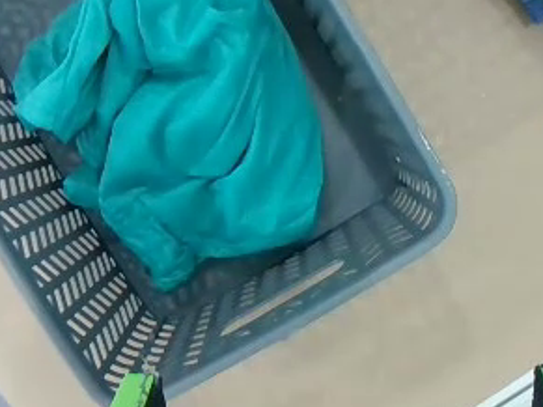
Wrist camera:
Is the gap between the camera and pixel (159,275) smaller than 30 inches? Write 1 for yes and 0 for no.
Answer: 1
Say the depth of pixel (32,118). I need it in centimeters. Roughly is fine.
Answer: 37 centimeters
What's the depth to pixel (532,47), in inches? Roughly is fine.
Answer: 17 inches
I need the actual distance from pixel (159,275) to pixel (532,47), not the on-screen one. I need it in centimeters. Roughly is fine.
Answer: 30 centimeters
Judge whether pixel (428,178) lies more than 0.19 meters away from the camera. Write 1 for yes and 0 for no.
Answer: 1
